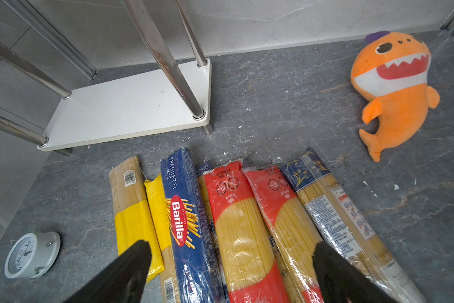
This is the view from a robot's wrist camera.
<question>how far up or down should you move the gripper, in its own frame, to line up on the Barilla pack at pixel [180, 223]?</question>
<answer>down 0.147 m</answer>
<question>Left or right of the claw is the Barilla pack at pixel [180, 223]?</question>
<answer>left</answer>
